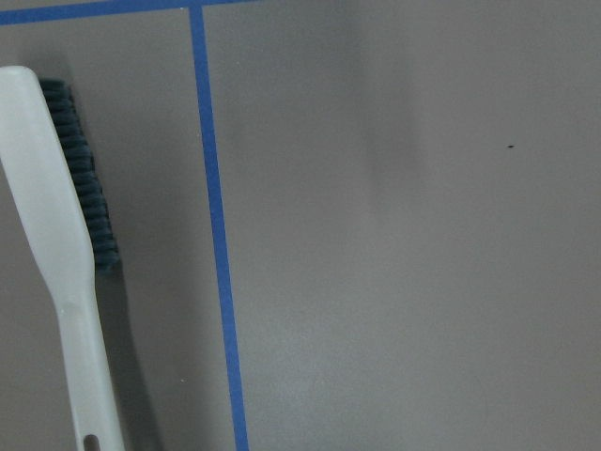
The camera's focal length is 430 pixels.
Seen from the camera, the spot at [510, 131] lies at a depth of 33.7 cm.
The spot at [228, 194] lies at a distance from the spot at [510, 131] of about 22.4 cm.
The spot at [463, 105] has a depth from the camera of 33.4 cm.
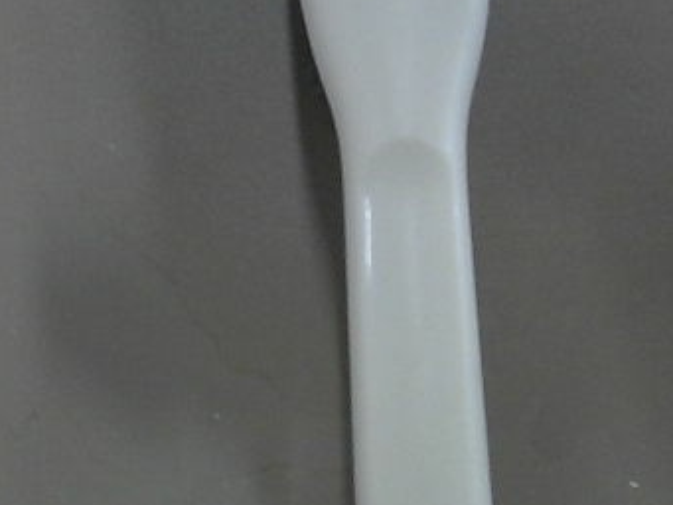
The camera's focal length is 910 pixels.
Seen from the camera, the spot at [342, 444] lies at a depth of 22.7 cm.
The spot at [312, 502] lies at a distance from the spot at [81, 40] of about 12.7 cm.
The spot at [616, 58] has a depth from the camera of 22.3 cm.
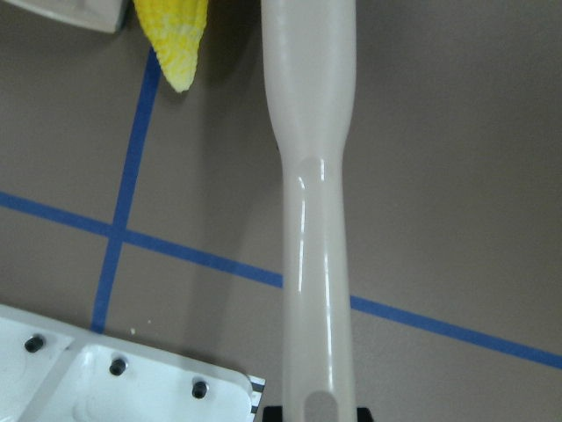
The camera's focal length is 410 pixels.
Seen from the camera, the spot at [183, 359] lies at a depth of 29.5 cm.
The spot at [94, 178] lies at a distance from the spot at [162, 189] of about 4.6 cm.
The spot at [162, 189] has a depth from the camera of 27.1 cm.
